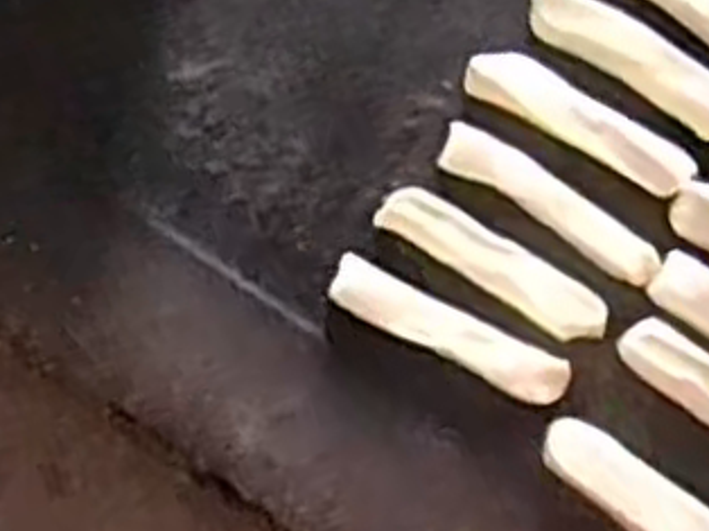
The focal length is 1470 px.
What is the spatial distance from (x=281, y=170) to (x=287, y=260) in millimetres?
28

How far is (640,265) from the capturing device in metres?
0.439

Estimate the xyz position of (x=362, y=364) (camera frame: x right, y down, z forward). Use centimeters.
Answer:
(0.3, 3.0, 45.3)

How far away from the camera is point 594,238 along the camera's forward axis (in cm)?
44.1

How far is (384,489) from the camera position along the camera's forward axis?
45.4cm

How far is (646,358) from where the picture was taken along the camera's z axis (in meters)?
0.439

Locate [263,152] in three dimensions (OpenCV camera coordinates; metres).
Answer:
(-0.028, -0.035, 0.459)

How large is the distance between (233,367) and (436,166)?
0.088 metres

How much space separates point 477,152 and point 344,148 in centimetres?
4.2

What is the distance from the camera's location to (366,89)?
0.458 metres

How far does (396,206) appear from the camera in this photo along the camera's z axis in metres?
0.448

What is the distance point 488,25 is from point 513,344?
0.328ft

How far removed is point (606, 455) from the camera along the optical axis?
1.435 feet

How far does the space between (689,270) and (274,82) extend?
141mm

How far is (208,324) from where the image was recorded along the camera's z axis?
45.9 cm

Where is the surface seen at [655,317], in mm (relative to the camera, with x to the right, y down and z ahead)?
(91, 16, 439)

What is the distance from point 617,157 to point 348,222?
8.5cm

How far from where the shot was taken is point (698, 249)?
0.441m
